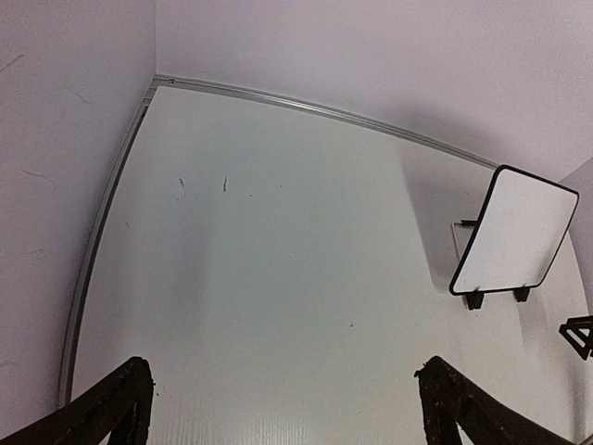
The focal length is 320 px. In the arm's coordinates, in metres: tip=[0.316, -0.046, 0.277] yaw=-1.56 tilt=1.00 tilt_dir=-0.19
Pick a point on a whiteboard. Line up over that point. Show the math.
Whiteboard: at (274, 263)
Going straight down, the gripper lands at: (219, 377)
Offset right in the picture ≈ 0.063 m
Offset up in the picture ≈ 0.149 m
Picture right, in the arm's axes = (cos(yaw), sin(yaw)) = (cos(-1.56), sin(-1.56)) = (0.011, -1.000)
Picture up, in the arm's axes = (-sin(yaw), cos(yaw)) = (1.000, 0.011)
Move = offset right × picture right + offset up × picture up = 0.063 × (0.011, -1.000) + 0.149 × (1.000, 0.011) = (0.150, -0.061) m
Target = tip + move = (0.316, -0.046) + (0.150, -0.061) = (0.466, -0.107) m
Length of the move = √(0.150² + (-0.061)²) = 0.162 m
Lined up to begin with (within 0.02 m)? 0.162 ≥ 0.02, so no
